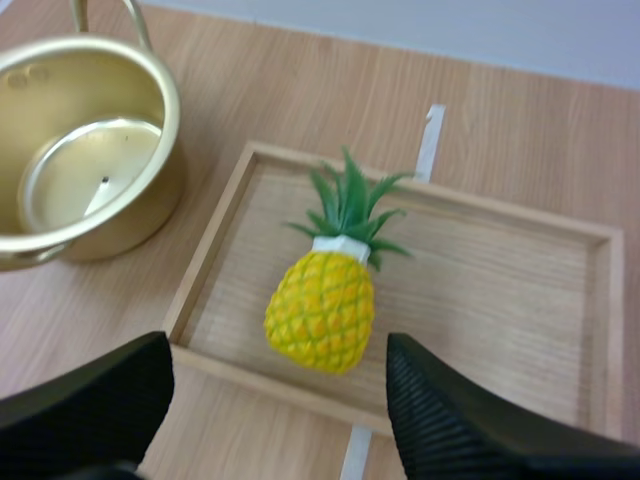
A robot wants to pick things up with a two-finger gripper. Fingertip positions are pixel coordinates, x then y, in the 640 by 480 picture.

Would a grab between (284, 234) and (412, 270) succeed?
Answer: Yes

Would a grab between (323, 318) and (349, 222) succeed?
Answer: No

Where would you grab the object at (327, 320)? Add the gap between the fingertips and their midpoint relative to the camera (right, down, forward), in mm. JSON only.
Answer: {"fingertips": [[287, 256], [388, 280]], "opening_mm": 62, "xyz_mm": [9, 14, 230]}

